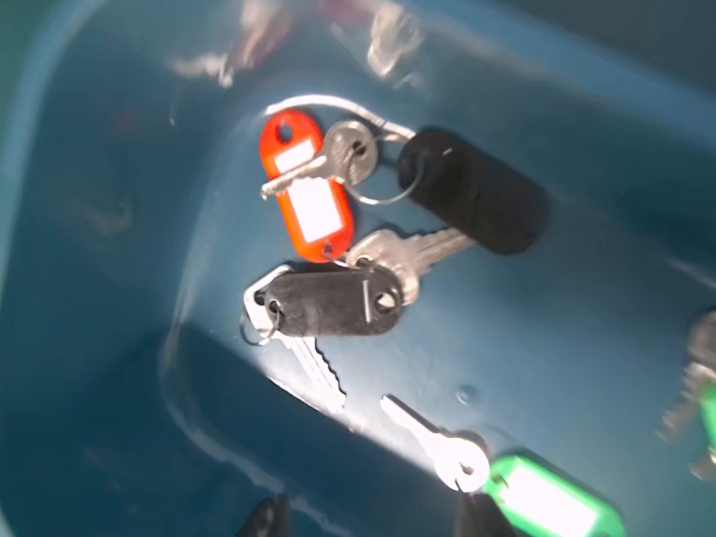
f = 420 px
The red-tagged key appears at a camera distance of 14.0 centimeters.
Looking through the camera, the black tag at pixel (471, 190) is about 13.1 centimeters away.
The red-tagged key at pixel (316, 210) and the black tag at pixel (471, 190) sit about 5.0 centimeters from each other.
